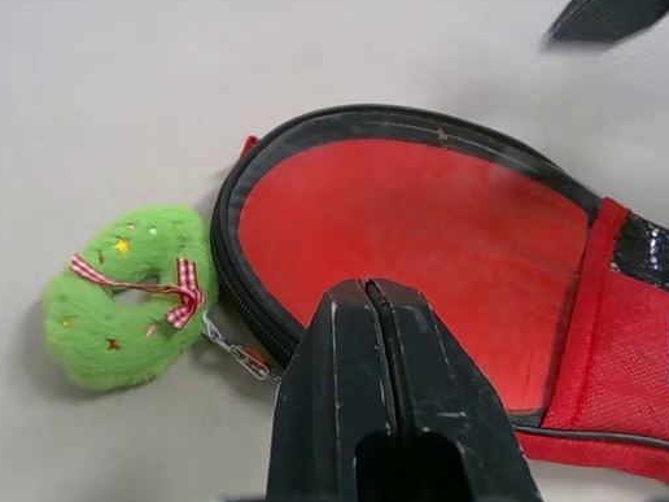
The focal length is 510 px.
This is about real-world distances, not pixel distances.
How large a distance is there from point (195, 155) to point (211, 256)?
8.5 cm

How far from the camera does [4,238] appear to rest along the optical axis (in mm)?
203

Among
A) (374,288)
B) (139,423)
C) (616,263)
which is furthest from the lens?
(616,263)

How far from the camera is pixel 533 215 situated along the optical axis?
0.24m

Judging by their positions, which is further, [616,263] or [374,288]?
[616,263]

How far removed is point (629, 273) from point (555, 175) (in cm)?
6.8

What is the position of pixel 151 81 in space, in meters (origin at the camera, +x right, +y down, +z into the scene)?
(-0.109, -0.101, 0.301)

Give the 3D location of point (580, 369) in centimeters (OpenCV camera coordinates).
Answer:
(8.4, 4.0, 17.5)

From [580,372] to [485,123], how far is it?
184 millimetres

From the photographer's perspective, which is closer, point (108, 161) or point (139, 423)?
point (139, 423)

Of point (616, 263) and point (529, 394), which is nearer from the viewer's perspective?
point (529, 394)

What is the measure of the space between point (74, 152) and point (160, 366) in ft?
0.44

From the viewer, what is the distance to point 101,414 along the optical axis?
0.531 feet

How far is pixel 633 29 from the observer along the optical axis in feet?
0.63

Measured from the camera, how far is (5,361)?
16.9 centimetres

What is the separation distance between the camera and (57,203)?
22.0cm

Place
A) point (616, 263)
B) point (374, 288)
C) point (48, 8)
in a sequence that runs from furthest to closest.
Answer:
point (48, 8) > point (616, 263) > point (374, 288)

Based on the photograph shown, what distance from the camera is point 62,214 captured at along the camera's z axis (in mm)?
216

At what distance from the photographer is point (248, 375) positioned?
0.585ft

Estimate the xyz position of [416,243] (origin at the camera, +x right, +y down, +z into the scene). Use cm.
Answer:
(3.5, -0.3, 21.8)

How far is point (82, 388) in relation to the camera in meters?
0.17

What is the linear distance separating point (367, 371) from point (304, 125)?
0.20 meters

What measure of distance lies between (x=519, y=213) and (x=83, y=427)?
198 mm
